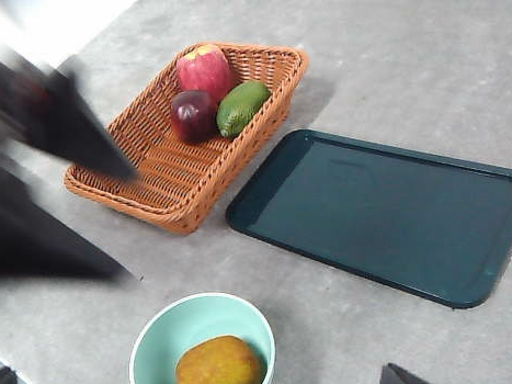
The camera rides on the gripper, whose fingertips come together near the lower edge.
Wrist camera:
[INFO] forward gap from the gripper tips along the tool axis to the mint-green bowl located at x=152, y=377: 24.8 cm
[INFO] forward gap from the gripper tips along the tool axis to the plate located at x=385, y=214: 36.4 cm
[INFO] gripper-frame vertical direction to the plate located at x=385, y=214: down
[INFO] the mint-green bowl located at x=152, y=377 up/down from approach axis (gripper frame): down by 16.9 cm
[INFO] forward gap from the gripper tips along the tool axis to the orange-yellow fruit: 22.6 cm
